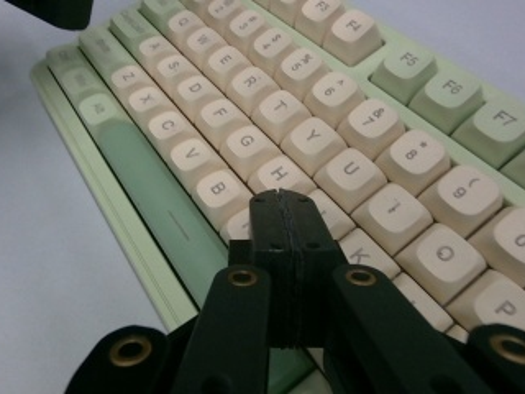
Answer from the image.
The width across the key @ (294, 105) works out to 17 millimetres.
